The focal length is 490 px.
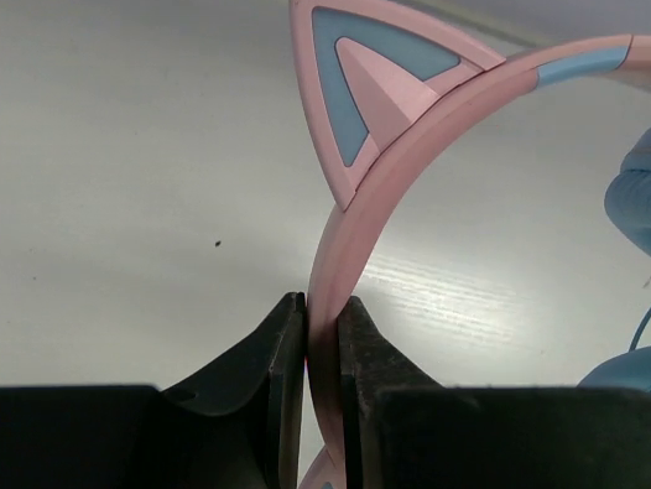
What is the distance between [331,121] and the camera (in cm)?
12.0

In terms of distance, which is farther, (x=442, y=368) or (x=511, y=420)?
(x=442, y=368)

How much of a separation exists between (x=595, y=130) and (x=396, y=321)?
265 millimetres

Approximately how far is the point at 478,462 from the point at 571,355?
16.43 inches

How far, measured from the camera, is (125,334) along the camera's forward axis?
34.2 centimetres

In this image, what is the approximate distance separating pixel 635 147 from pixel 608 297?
1.020 ft

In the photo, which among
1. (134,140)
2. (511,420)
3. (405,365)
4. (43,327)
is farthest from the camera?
(134,140)

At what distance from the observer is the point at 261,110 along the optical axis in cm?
39.1

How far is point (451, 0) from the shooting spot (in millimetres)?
438

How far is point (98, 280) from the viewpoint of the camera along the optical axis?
0.346m

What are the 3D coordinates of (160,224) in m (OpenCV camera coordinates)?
(-0.121, -0.014, 0.360)

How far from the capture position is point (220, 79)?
0.391 metres

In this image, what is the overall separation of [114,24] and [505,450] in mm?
438

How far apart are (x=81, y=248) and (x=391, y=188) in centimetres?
29.6

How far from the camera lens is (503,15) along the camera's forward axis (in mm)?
440

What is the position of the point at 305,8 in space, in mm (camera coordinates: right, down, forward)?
(-5, -57, 117)

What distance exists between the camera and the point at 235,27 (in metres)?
0.402

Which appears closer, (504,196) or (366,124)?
(366,124)

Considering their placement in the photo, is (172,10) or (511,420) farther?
(172,10)

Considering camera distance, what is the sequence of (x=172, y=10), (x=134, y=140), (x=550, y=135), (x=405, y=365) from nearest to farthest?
1. (x=405, y=365)
2. (x=134, y=140)
3. (x=172, y=10)
4. (x=550, y=135)

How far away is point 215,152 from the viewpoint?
378 millimetres

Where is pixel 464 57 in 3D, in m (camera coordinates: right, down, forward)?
(0.034, -0.046, 0.117)
